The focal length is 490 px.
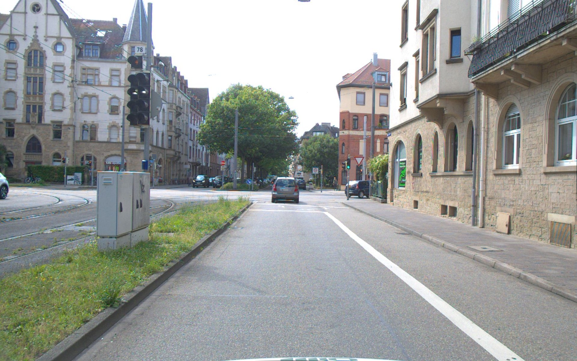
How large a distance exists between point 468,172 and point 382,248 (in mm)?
7733

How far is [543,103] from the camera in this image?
1273cm

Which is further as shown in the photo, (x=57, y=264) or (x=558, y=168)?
(x=558, y=168)

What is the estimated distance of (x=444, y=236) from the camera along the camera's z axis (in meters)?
13.7

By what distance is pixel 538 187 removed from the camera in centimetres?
1286

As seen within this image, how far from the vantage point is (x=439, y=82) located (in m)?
18.3

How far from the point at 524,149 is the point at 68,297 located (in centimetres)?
1236

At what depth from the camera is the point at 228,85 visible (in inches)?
3142

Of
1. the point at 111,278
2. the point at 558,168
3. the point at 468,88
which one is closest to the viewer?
the point at 111,278

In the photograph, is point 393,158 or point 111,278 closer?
point 111,278

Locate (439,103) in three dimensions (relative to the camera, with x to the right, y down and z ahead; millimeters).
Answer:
(5530, -2659, 18331)

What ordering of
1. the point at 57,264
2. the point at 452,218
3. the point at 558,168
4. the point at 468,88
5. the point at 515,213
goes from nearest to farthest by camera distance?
the point at 57,264
the point at 558,168
the point at 515,213
the point at 468,88
the point at 452,218

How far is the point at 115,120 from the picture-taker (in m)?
64.3

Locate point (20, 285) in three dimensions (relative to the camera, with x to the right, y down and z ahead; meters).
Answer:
(-3.34, 1.26, 5.94)

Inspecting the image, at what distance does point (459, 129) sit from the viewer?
1865 centimetres

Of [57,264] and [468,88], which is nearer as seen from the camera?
[57,264]

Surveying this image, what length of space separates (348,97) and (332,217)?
171ft

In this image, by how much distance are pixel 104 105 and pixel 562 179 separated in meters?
61.7

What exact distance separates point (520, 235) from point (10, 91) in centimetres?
6555

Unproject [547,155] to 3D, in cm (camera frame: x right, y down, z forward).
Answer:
(652, -54, 1242)

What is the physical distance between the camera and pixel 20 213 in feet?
57.2

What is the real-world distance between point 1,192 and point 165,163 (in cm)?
5325

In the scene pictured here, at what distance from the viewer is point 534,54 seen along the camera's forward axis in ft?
39.1
